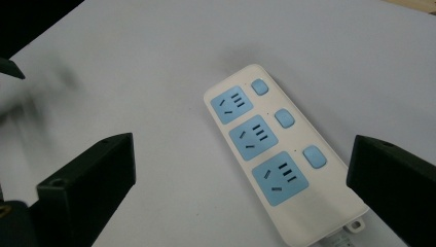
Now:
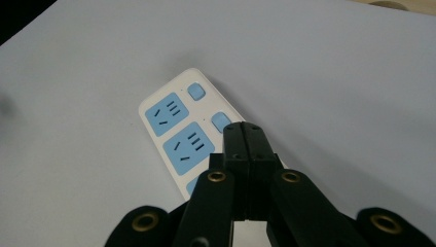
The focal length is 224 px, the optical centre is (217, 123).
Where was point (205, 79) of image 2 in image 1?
[268, 76]
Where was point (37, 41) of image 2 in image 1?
[93, 19]
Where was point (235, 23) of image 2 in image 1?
[293, 21]
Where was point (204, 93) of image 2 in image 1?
[267, 89]
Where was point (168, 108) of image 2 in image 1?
[232, 99]
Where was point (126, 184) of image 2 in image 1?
[187, 162]
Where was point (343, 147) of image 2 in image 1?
hidden
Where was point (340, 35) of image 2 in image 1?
[401, 45]
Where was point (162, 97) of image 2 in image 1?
[227, 88]
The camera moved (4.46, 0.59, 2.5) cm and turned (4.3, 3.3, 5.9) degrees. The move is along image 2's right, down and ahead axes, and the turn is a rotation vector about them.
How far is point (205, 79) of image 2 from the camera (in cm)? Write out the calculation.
Same point in image 1: (268, 76)
Lens distortion: small
Corrected for the turn = (268, 76) rotated by (-4.3, -3.3, -5.9) degrees = (250, 89)
Parallax in x = 250 - 205 = 45 px
Pixels from centre = 250 - 217 = 33 px
Depth = (focal length * move right - pixels from centre * move ahead) / parallax = (224 * 4.46 - 33 * 2.5) / 45 = (999.04 - 82.5) / 45 = 916.54 / 45 = 20.4 cm
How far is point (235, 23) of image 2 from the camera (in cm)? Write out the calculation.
Same point in image 1: (293, 21)
Lens distortion: small
Corrected for the turn = (293, 21) rotated by (-4.3, -3.3, -5.9) degrees = (267, 36)
Parallax in x = 267 - 235 = 32 px
Pixels from centre = 267 - 217 = 50 px
Depth = (focal length * move right - pixels from centre * move ahead) / parallax = (224 * 4.46 - 50 * 2.5) / 32 = (999.04 - 125) / 32 = 874.04 / 32 = 27.3 cm
